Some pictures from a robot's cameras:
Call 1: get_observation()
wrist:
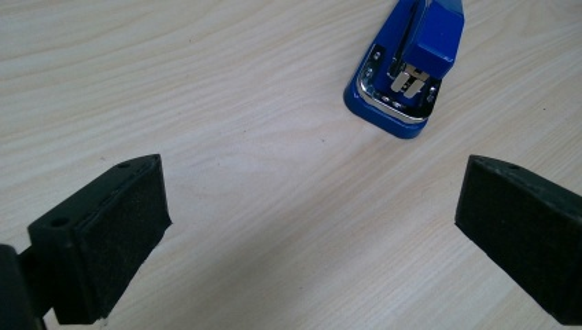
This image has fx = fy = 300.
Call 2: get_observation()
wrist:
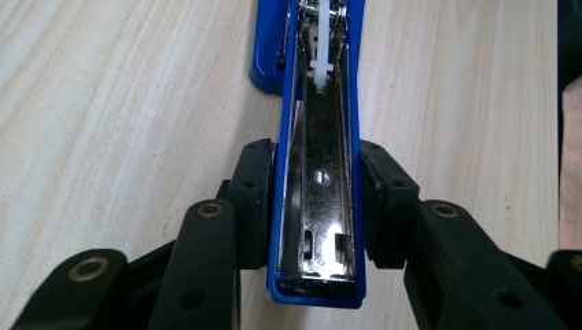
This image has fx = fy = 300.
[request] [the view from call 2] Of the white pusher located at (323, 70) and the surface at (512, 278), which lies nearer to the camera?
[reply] surface at (512, 278)
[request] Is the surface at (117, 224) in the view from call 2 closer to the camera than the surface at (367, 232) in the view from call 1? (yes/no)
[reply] Yes
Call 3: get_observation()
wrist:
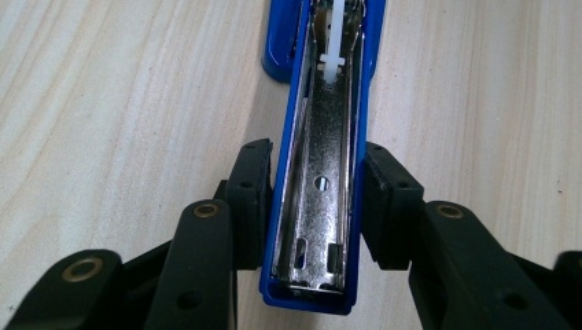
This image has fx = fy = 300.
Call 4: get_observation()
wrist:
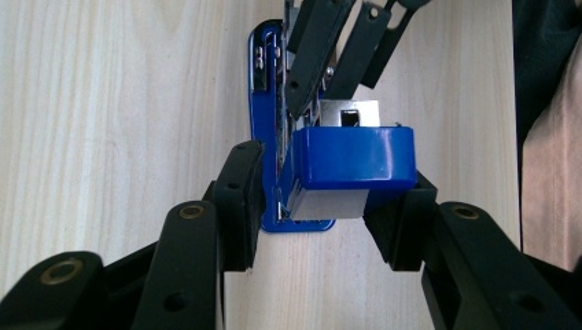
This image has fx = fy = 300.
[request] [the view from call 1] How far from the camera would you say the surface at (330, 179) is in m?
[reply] 0.179
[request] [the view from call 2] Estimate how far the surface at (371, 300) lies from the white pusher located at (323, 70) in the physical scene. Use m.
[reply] 0.094
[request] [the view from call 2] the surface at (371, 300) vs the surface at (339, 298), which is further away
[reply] surface at (371, 300)
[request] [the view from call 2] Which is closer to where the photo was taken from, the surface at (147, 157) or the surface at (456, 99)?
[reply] surface at (147, 157)
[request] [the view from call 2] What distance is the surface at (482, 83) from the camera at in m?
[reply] 0.163
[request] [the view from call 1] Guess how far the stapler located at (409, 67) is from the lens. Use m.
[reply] 0.161
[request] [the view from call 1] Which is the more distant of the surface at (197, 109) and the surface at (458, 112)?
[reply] surface at (458, 112)
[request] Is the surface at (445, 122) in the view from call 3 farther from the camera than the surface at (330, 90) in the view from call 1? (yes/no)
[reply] No
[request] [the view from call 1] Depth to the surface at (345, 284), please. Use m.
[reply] 0.157
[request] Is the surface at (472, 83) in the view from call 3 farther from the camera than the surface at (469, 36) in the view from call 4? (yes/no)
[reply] No
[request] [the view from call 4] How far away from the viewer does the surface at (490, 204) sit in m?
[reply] 0.201
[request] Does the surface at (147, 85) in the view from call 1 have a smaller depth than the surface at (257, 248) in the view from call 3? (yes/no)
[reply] No
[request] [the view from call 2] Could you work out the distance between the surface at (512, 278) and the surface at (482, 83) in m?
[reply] 0.145
